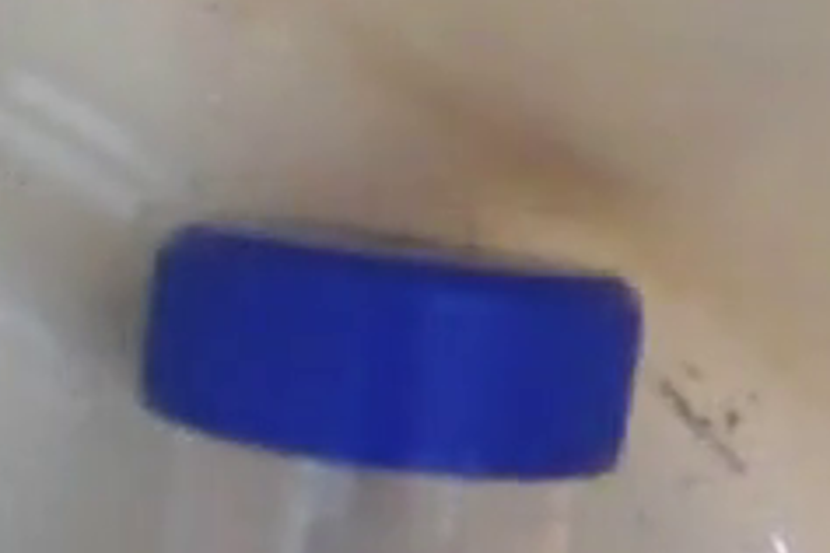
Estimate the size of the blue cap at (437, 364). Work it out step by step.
Real size: about 3.3 cm
Opposite edges: (146, 317), (630, 395)
Size in the image = sqrt((630 - 146)^2 + (395 - 317)^2) = 490 px
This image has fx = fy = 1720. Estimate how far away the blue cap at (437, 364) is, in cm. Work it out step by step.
Depth = focal length * real size / size in the image = 1720 * 3.3 / 490 = 11.6 cm
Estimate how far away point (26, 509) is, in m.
0.132
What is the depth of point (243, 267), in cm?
11.0
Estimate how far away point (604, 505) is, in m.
0.143
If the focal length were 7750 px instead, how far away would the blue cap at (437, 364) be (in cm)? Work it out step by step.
Depth = focal length * real size / size in the image = 7750 * 3.3 / 490 = 52.2 cm
